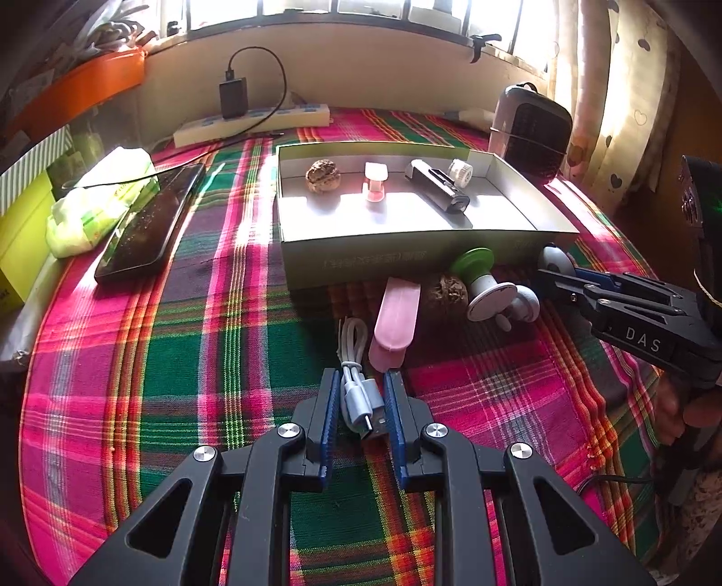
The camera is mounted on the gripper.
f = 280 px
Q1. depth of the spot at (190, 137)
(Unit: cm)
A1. 31.6 cm.

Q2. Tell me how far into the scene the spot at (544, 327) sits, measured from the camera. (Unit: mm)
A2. 161 mm.

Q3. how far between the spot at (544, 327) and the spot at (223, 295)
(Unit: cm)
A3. 21.1 cm.

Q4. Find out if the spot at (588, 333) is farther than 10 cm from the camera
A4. Yes.

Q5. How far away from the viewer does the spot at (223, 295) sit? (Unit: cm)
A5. 15.4 cm.

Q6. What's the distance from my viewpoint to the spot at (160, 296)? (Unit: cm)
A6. 14.9 cm.

